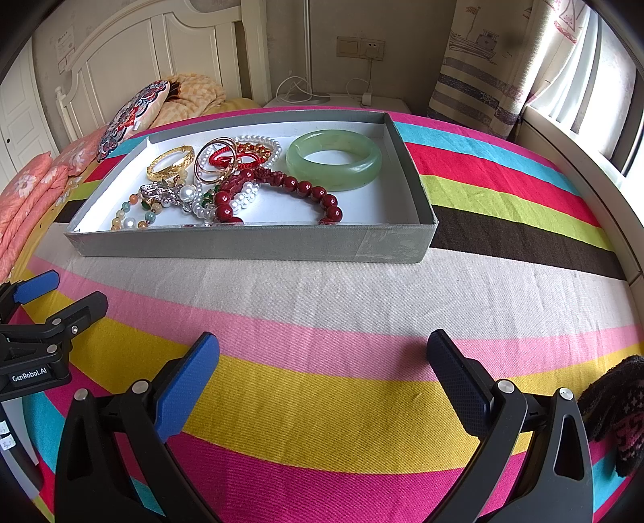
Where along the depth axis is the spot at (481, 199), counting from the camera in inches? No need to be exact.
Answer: 7
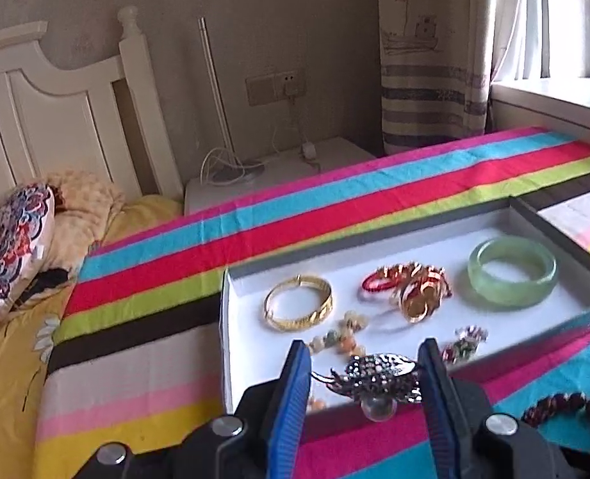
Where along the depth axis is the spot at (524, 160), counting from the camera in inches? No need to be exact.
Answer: 20
